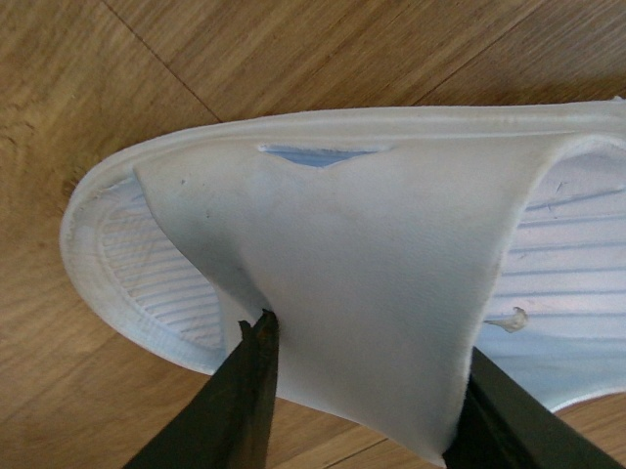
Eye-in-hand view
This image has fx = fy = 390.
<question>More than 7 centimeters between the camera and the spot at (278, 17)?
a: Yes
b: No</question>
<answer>a</answer>
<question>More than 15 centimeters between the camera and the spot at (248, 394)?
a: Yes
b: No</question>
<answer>b</answer>
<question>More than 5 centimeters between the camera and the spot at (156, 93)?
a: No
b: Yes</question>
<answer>b</answer>
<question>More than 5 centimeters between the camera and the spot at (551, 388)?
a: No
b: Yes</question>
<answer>b</answer>
